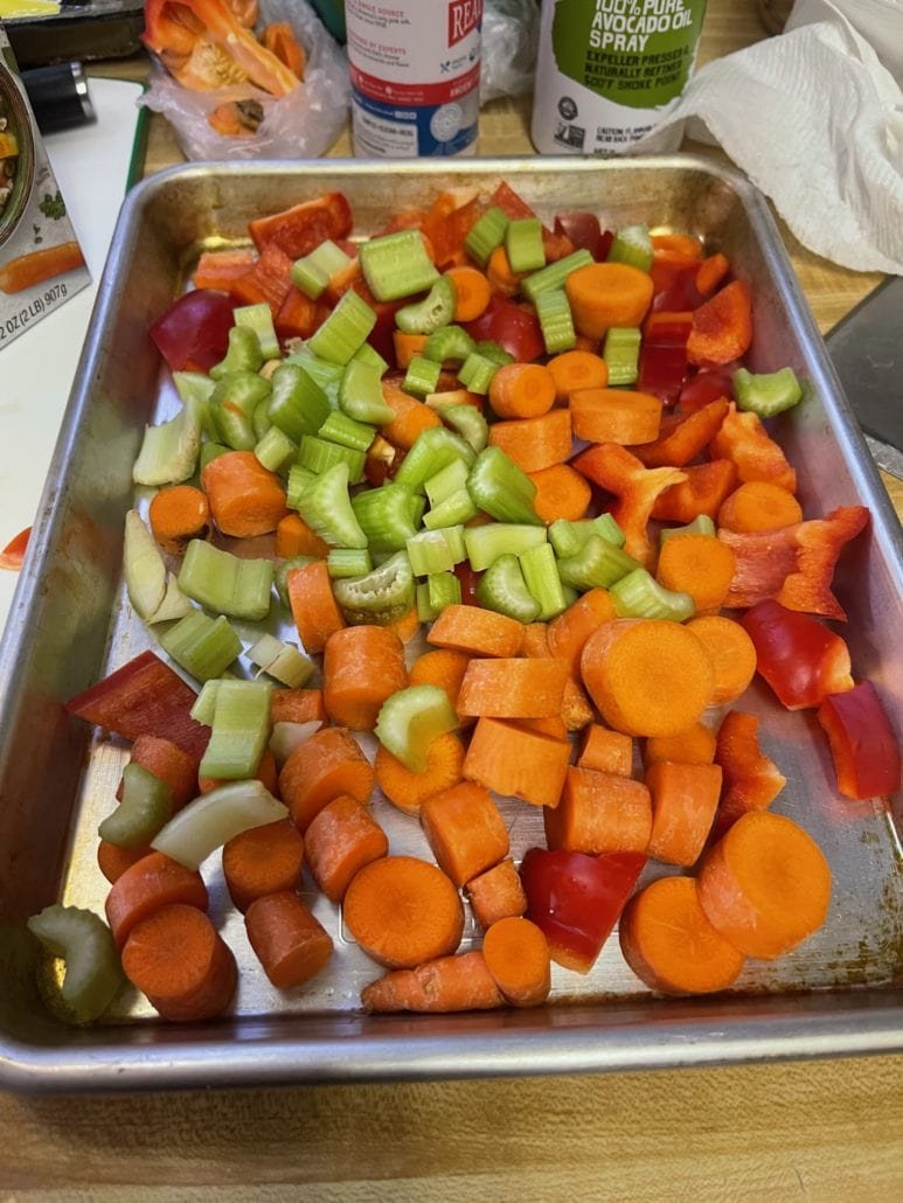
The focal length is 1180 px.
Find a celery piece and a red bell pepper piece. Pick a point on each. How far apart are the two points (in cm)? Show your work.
Celery piece: pixel (217, 818), depth ≈ 31.8 cm
Red bell pepper piece: pixel (577, 899), depth ≈ 31.9 cm
Offset in the image plane ≈ 9.9 cm
Depth offset = 31.9 - 31.8 = 0.1 cm
Straight-line distance = √(offset in the image plane² + depth offset²) = √(9.9² + 0.1²) = 9.9 cm
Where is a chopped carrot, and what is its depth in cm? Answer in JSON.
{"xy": [764, 884], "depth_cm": 32.4}
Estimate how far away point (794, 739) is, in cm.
37.2
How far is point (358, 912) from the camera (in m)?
0.323
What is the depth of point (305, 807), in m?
0.335
